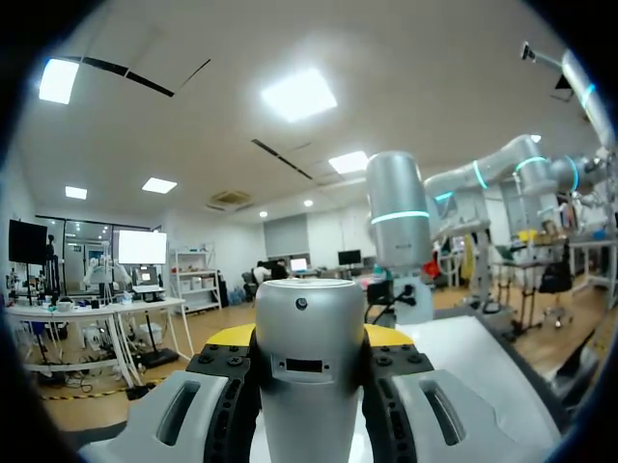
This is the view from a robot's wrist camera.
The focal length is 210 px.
How far is the surface at <164, 191> from me, looking through this camera? Report lengths in metres. Tell me briefly.
=> Somewhere near 3.14 m.
How far is the surface at <200, 220> from me, looking through this camera? Report lengths in metres. Tell me briefly.
=> Somewhere near 4.70 m.
How far is the surface at <441, 137> from me, looking through this camera? Report lengths in metres. Tell me briefly.
=> Somewhere near 2.44 m.
How far is the surface at <251, 246> from me, looking through this camera? Report lengths in metres. Tell me briefly.
=> Somewhere near 5.81 m.
How far is the surface at <402, 215> from me, looking through this camera? Report lengths in metres. Tell me briefly.
=> Somewhere near 0.28 m.
How far is the surface at <255, 274> from me, looking through this camera? Report lengths in metres. Tell me briefly.
=> Somewhere near 5.36 m.
What distance separates the surface at <295, 125> from the camera? Report lengths in metres. Tell me briefly.
=> Roughly 2.24 m.
